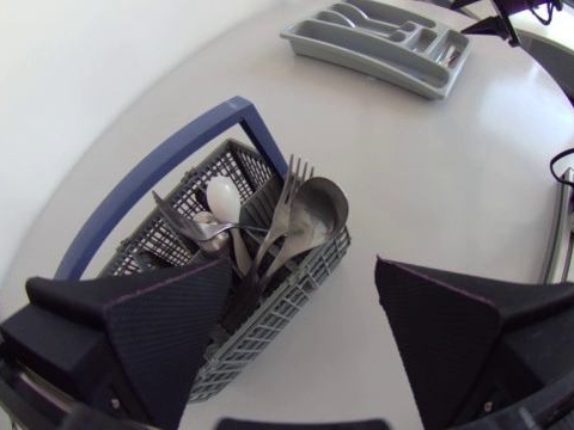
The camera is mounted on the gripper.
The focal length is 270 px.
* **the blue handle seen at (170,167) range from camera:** 14.2 centimeters
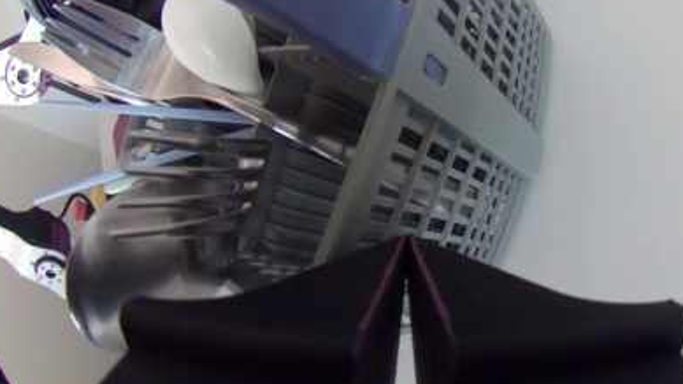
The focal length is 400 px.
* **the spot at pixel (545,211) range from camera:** 16.7 centimeters
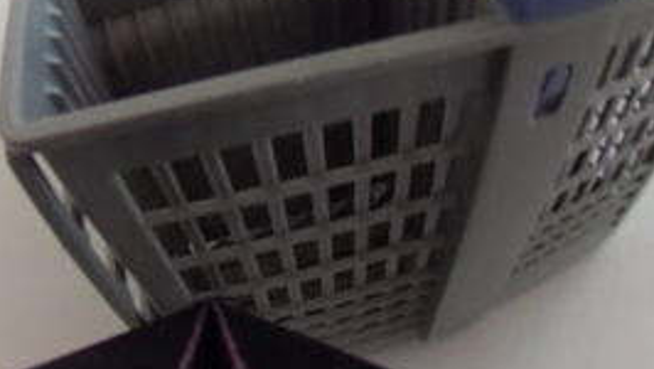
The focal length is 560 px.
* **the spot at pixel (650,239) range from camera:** 17.7 centimeters
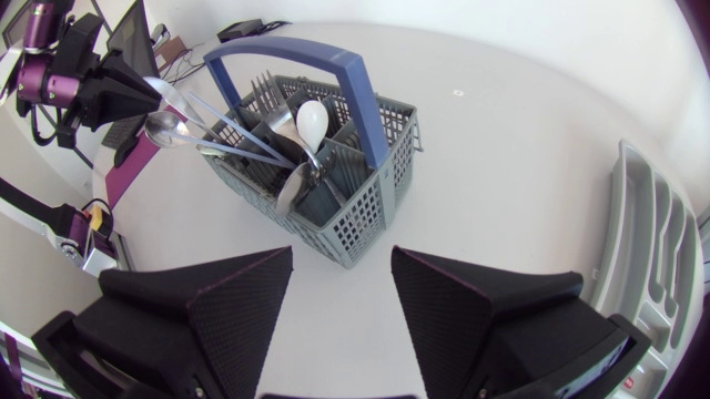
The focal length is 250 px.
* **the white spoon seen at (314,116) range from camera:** 21.5 centimeters
